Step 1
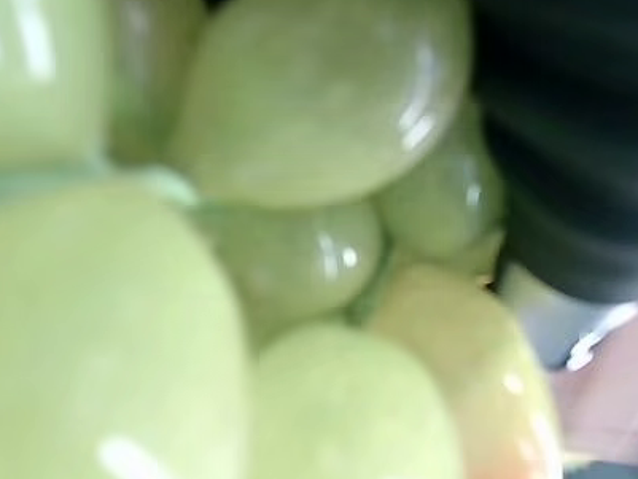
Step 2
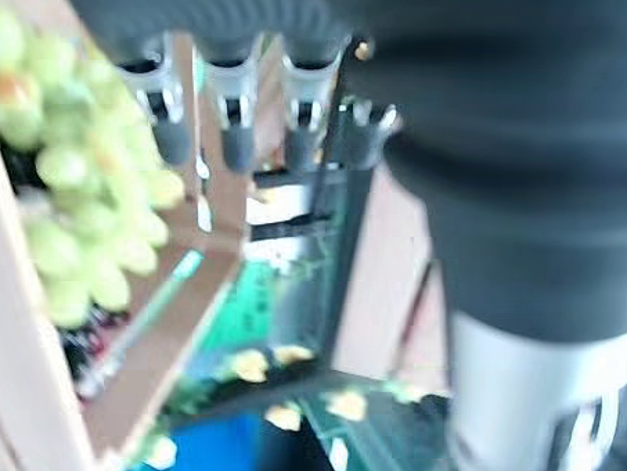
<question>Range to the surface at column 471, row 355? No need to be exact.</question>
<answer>11 cm</answer>
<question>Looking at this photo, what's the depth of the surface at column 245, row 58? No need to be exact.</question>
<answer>18 cm</answer>
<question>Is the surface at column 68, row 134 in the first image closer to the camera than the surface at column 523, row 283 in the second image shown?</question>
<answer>yes</answer>
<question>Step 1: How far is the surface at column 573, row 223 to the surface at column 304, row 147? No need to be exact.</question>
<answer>4 cm</answer>
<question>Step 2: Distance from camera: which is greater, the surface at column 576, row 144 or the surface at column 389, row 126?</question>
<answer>the surface at column 389, row 126</answer>
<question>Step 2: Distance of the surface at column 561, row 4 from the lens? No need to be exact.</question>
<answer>6 cm</answer>
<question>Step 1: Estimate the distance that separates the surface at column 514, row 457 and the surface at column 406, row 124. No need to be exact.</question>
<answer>5 cm</answer>
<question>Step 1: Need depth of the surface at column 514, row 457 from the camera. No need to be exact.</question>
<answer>7 cm</answer>
